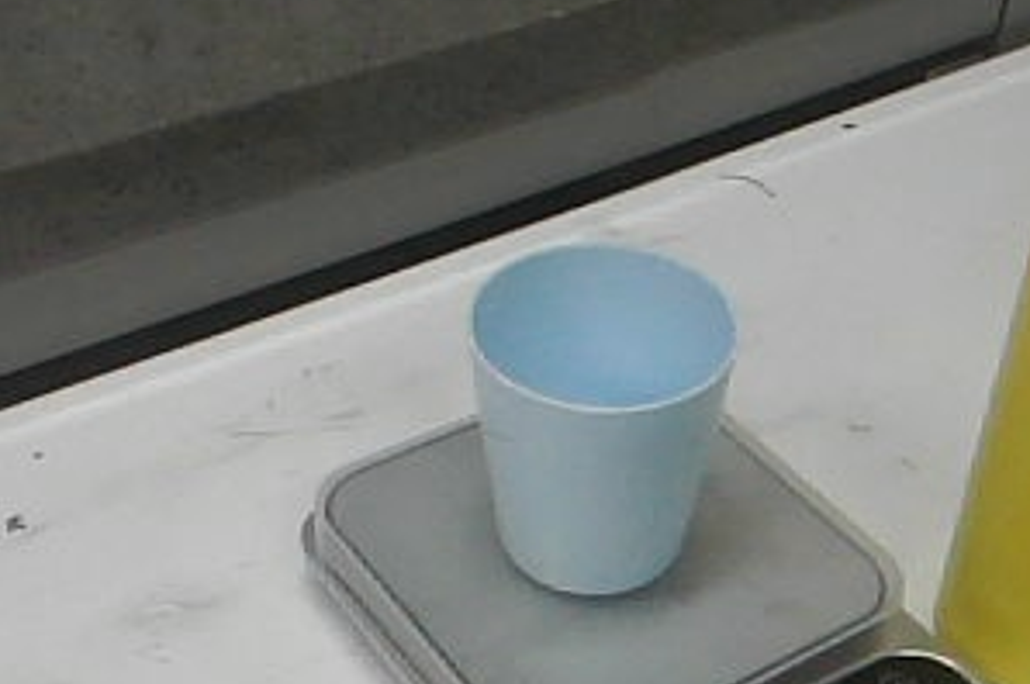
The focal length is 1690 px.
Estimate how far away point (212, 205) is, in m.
0.617
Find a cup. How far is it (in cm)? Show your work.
Location: (603, 343)
Edge pixels: (603, 247), (603, 592)
Apparent span = 592 − 247 = 345 px
Actual span ≈ 10.0 cm
Distance = focal length × actual span ÷ apparent span = 1690 × 10.0 ÷ 345 = 49.0 cm
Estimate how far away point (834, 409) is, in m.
0.638
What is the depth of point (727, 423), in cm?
57.1
